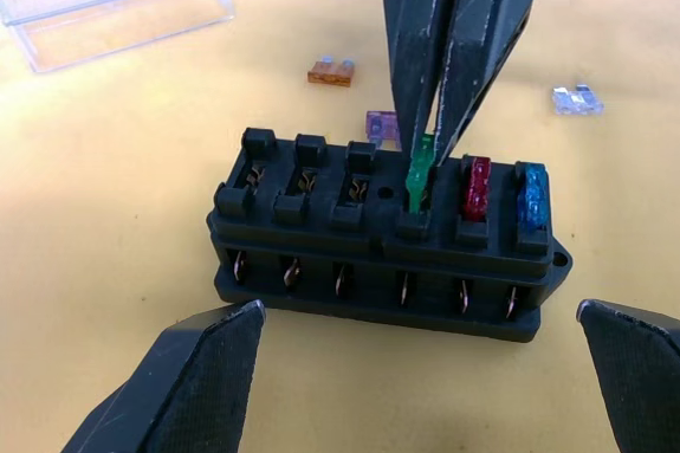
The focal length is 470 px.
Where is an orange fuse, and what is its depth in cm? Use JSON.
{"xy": [332, 72], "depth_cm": 21.5}
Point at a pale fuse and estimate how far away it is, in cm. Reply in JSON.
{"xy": [576, 99], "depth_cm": 20.9}
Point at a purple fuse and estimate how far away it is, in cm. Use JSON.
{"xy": [382, 124], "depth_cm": 19.4}
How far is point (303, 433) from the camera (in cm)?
12.5
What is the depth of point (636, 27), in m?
0.245
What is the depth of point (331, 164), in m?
0.144
